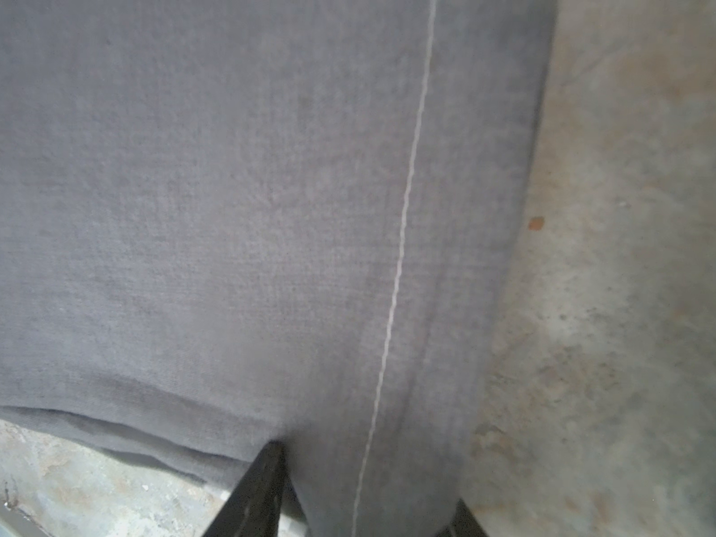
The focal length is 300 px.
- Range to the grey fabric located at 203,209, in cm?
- ~7.9 cm
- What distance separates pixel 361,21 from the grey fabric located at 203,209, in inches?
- ~2.2 in
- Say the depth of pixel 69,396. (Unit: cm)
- ~10.9 cm
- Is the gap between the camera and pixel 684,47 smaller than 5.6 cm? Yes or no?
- no
